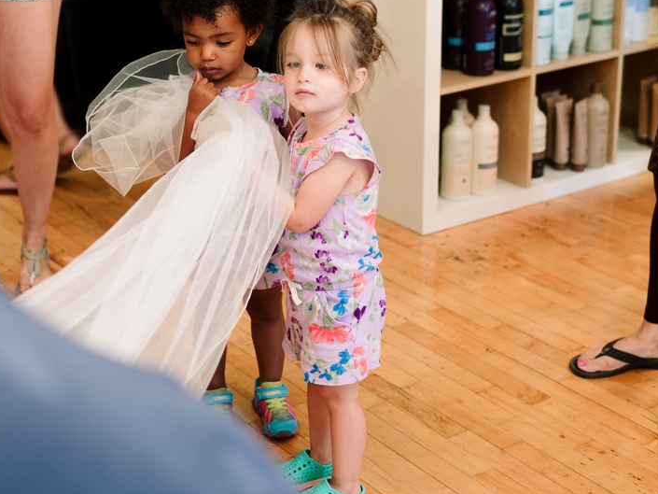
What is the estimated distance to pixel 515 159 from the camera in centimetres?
332

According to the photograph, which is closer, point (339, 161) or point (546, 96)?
point (339, 161)

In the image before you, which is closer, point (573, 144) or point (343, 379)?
point (343, 379)

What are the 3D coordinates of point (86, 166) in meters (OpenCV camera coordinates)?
(-0.43, -0.14, 2.00)

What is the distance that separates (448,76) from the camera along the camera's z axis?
123 inches

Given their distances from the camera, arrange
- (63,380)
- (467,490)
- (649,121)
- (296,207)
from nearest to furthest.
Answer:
(63,380)
(296,207)
(467,490)
(649,121)

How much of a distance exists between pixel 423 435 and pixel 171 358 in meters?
0.98

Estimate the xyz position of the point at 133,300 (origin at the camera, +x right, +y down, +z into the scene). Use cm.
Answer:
(-20, 6, 120)

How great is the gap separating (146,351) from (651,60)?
2878 millimetres

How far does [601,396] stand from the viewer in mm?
2350

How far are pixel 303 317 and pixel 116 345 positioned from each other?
718 mm

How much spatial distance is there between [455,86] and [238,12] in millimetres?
1215

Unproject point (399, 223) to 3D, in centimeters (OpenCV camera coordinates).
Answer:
(19, -7, 319)

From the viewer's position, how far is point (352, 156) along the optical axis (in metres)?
1.70

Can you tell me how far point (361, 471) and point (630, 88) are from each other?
2202 millimetres

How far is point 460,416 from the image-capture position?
2.27m

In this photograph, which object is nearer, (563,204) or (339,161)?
(339,161)

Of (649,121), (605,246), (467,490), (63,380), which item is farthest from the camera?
(649,121)

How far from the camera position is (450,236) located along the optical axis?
3113mm

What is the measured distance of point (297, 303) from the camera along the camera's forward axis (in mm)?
1814

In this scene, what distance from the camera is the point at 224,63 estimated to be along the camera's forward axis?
1924 mm

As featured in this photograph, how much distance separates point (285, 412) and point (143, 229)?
3.06ft

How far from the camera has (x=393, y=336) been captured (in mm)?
2574
